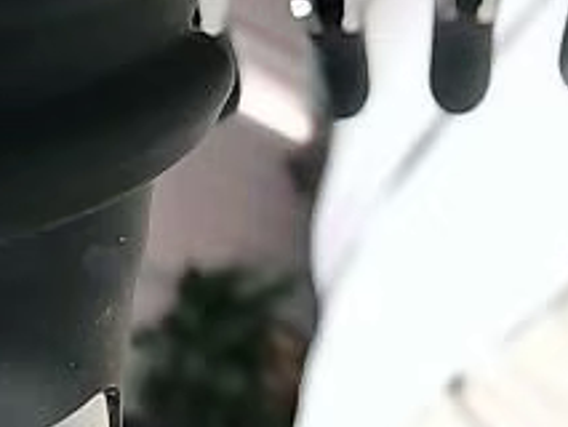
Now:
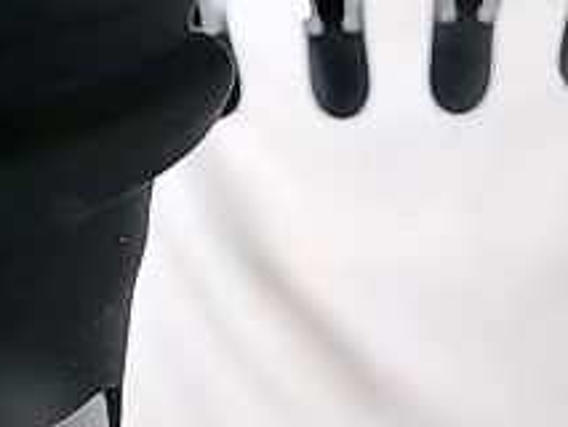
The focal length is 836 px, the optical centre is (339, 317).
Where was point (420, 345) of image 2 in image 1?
out of view
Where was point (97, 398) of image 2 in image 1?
on the gripper
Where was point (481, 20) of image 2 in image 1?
on the gripper
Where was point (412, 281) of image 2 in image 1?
out of view
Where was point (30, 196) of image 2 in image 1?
on the gripper
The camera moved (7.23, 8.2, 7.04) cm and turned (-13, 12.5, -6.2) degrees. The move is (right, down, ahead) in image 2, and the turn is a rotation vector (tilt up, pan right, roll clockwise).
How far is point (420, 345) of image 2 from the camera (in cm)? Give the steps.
In image 1: out of view, so can't triangulate
Estimated depth ≈ 29.4 cm
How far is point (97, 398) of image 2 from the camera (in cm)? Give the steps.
In image 1: it moves with the camera, so can't triangulate
Estimated depth ≈ 7.3 cm
